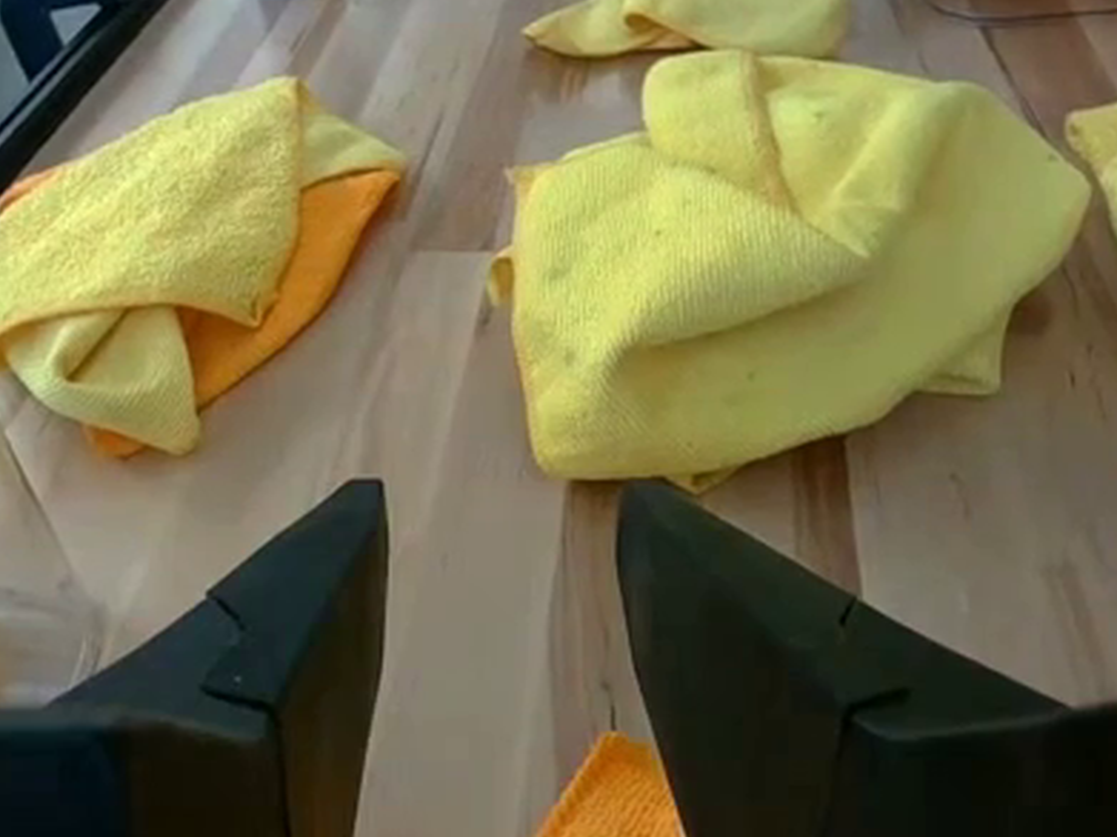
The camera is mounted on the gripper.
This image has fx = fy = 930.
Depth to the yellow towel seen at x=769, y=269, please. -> The z-distance from the camera to the yellow towel seen at x=769, y=269 is 10.4 inches.
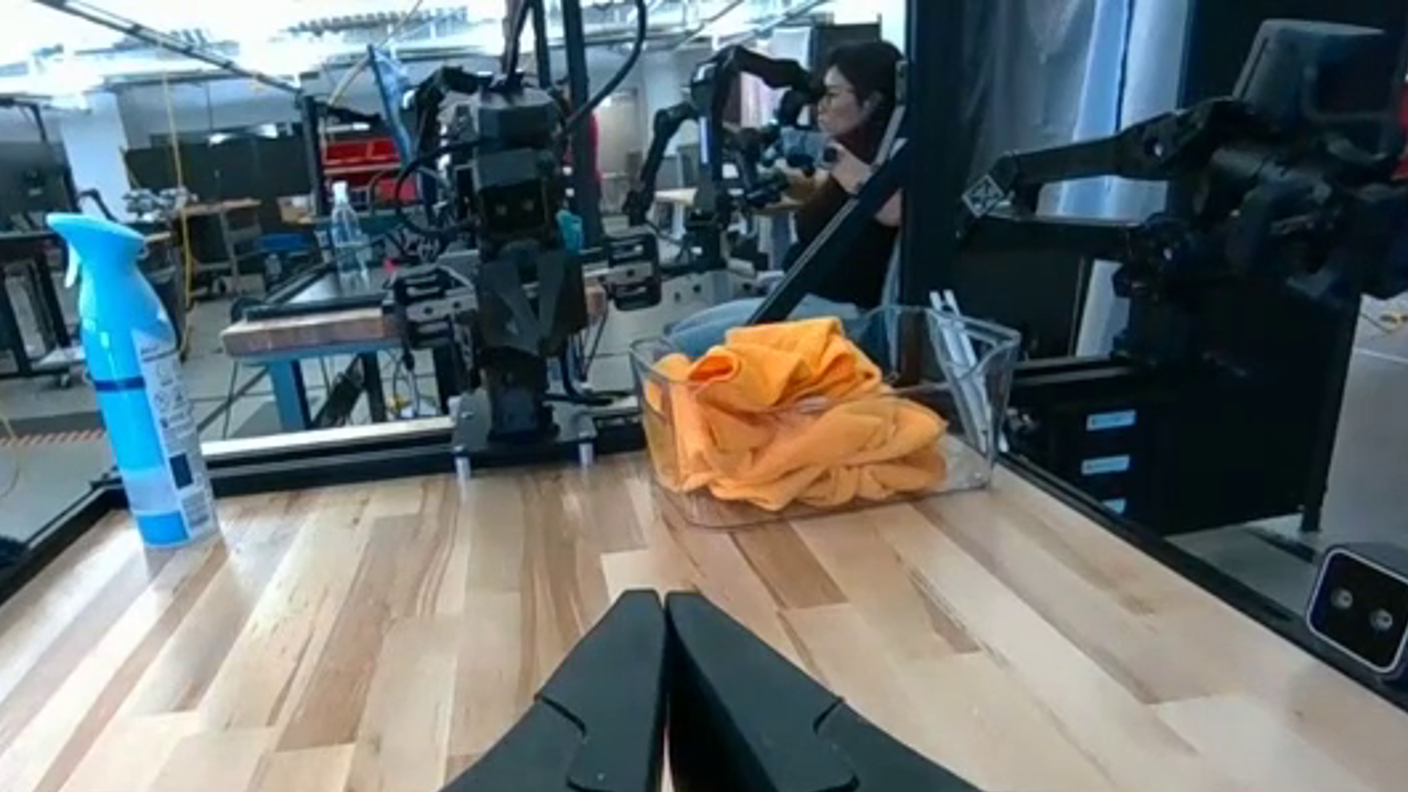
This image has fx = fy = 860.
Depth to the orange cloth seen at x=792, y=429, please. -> The z-distance from the camera to the orange cloth seen at x=792, y=429 is 23.0 inches.
